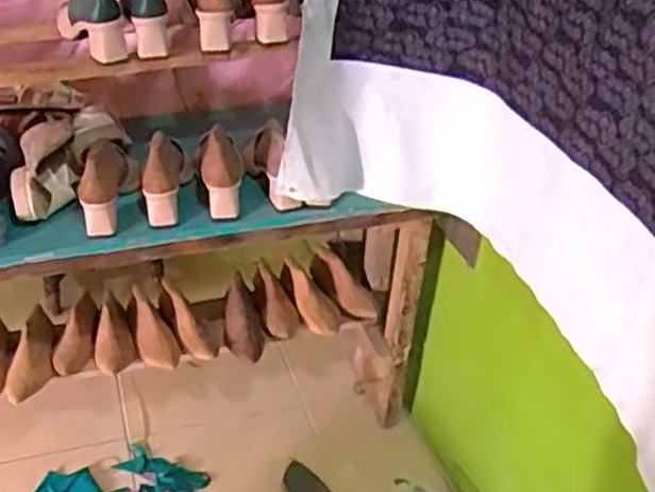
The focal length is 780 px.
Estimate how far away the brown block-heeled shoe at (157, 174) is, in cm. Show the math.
Edge pixels: (160, 131), (160, 228)
Physical size across the view ≈ 16.0 cm
Apparent size = 228 − 131 = 97 px
Distance = focal length × physical size ÷ apparent size = 780 × 16.0 ÷ 97 = 128.7 cm
